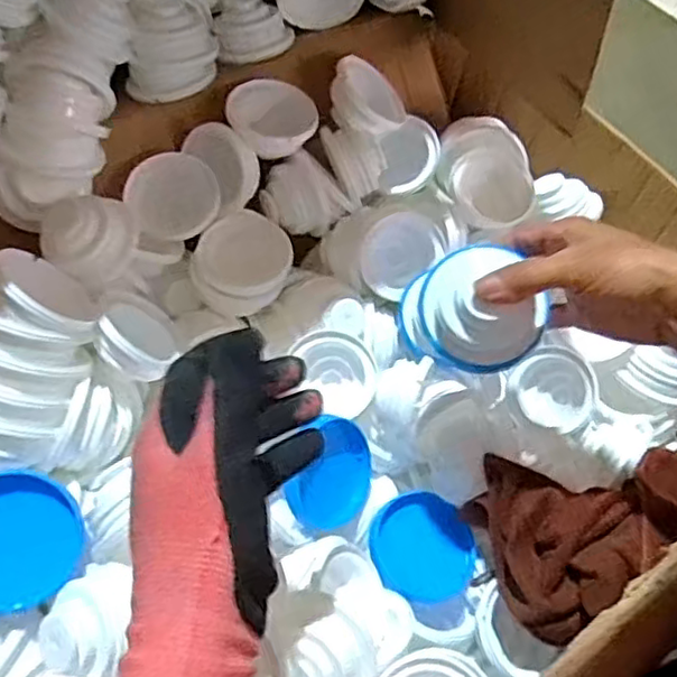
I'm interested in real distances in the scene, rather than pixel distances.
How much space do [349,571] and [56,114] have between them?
37.8cm

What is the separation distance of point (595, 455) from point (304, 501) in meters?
0.23

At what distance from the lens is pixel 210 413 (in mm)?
282

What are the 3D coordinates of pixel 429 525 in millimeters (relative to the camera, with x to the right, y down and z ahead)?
(70, 142, 545)

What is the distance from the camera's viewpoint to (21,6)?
20.01 inches

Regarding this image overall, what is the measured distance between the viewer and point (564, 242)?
0.44 meters

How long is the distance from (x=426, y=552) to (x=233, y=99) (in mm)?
389

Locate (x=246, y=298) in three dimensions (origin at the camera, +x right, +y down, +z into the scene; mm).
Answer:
(-74, -32, 569)

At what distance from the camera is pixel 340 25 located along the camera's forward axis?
24.65 inches

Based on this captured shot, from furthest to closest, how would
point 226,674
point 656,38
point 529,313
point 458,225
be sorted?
point 656,38
point 458,225
point 529,313
point 226,674

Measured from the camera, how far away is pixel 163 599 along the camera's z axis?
10.13 inches

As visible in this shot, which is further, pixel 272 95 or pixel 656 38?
pixel 656 38

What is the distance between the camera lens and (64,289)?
0.50 metres

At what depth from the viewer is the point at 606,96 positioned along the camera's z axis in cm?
128.3

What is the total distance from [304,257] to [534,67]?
0.786 feet

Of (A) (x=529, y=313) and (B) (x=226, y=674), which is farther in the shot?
(A) (x=529, y=313)

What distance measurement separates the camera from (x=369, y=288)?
597 millimetres

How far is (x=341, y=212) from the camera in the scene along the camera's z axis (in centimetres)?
59.8

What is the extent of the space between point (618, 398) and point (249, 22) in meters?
0.44

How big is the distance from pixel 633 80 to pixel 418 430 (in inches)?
40.10

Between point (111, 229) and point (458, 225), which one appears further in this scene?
point (458, 225)

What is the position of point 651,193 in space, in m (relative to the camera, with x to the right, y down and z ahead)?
(0.257, -0.119, 0.587)

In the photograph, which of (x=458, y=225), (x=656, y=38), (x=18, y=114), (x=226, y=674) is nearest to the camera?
(x=226, y=674)
